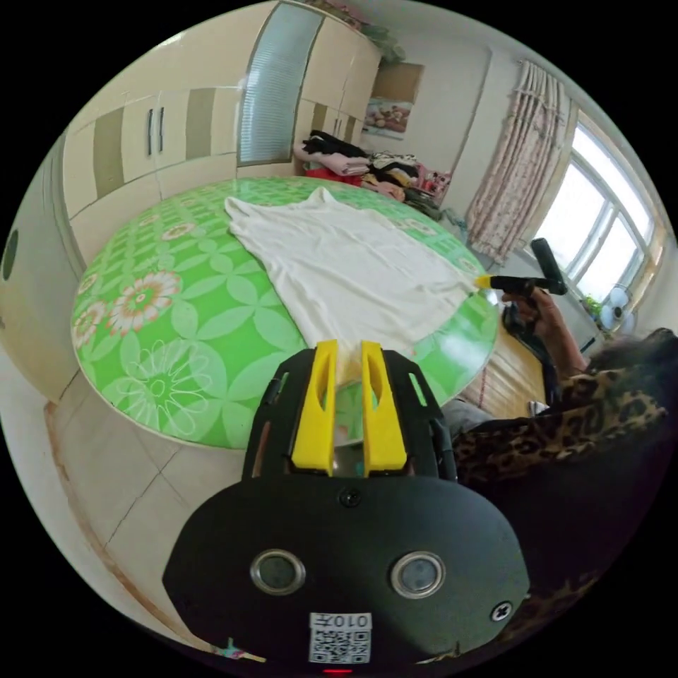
1. What's the depth of point column 272, row 177 in this frame?
Options: 113.3 inches | 227.9 inches | 28.0 inches | 56.3 inches
28.0 inches
2. How far off is point column 308, row 188 from whoever took this picture?
Options: 39.3 inches | 23.8 inches | 64.9 inches
23.8 inches
3. I'd like to know the distance between point column 359, row 197 and point column 308, row 188.
Options: 5.4 inches | 7.7 inches
7.7 inches
4. Work out how far point column 510, row 388 is from the camera's viewpoint.
Options: 25.6 inches | 43.9 inches
25.6 inches
5. Point column 359, row 197 and point column 467, row 214: how much farther off is the second one?
Options: 60.3 inches | 30.8 inches
30.8 inches
